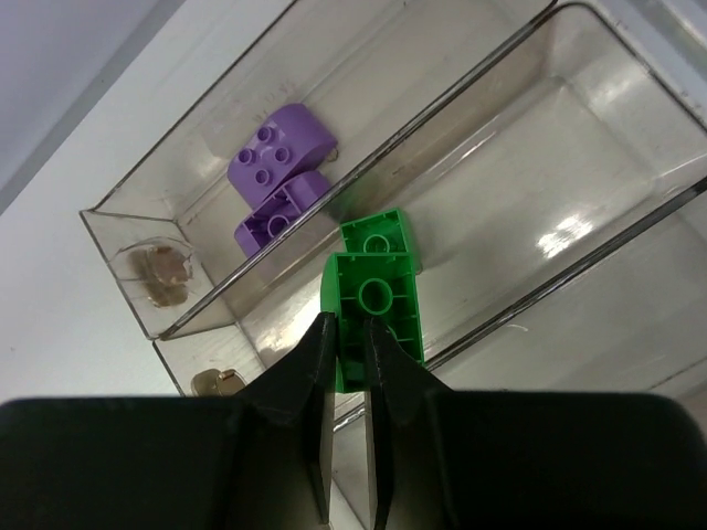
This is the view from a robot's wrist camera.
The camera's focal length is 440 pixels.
(1) Given a 2 centimetres finger opening, is the purple brick at (291, 144) narrow enough? Answer yes or no.
Solution: no
(2) Relative to the purple brick at (291, 144), is the green brick at (365, 284) up or down in the image?
Solution: down
(3) relative to the camera, is the green brick at (365, 284) farther or closer than the purple brick at (291, 144)?
Solution: closer
